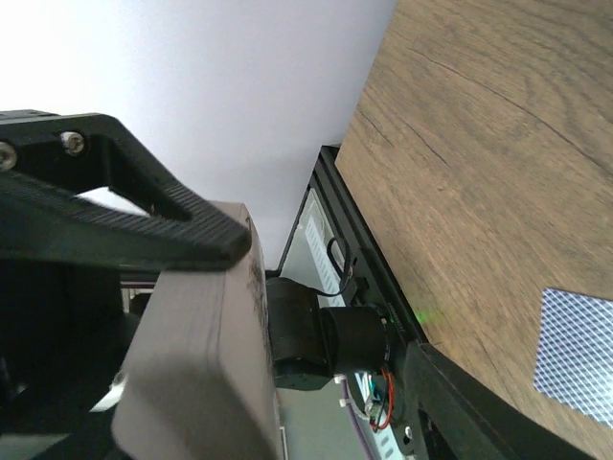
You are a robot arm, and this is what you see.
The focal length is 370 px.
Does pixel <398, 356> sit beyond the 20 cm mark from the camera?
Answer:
Yep.
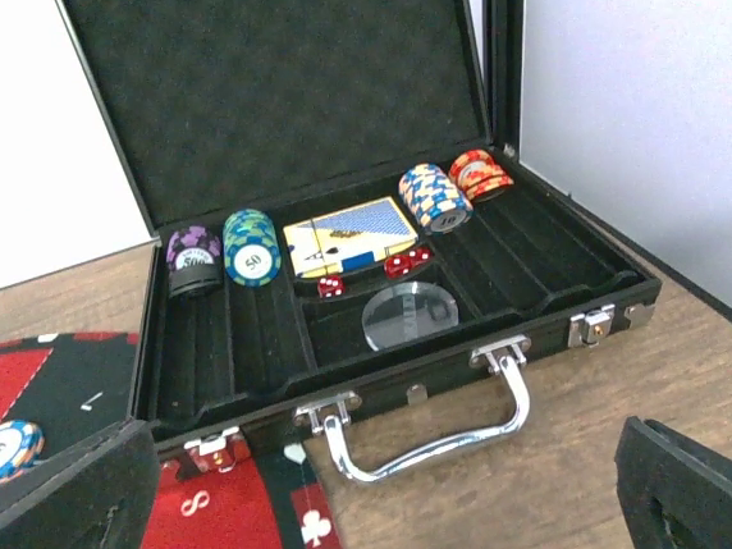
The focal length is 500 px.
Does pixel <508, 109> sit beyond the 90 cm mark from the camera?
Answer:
Nope.
